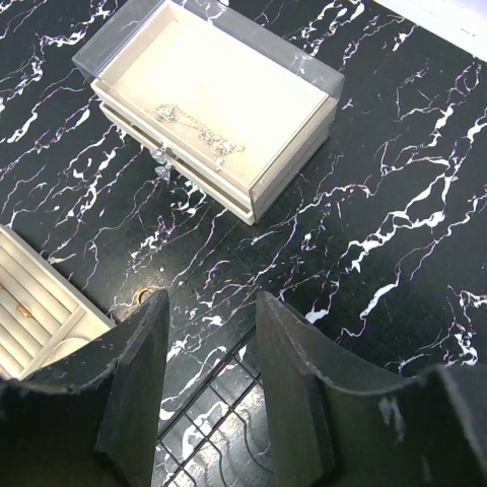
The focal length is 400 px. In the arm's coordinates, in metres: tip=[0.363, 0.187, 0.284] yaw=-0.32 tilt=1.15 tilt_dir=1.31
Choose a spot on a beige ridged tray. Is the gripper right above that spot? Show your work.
Beige ridged tray: pixel (32, 320)
Spot straight below the gripper: (252, 338)
Offset right in the image ≈ -0.240 m
Offset up in the image ≈ 0.022 m
Image right, in the arm's axes = (cos(yaw), sin(yaw)) = (cos(-0.32), sin(-0.32)) = (0.949, -0.315)
Image up, in the arm's axes = (-sin(yaw), cos(yaw)) = (0.315, 0.949)
Move = offset right × image right + offset up × image up = -0.240 × (0.949, -0.315) + 0.022 × (0.315, 0.949) = (-0.221, 0.096) m
Goal = tip + move = (0.363, 0.187) + (-0.221, 0.096) = (0.142, 0.283) m
Distance to move = √((-0.221)² + 0.096²) = 0.241 m
Lined up (within 0.02 m)? 0.241 ≥ 0.02, so no
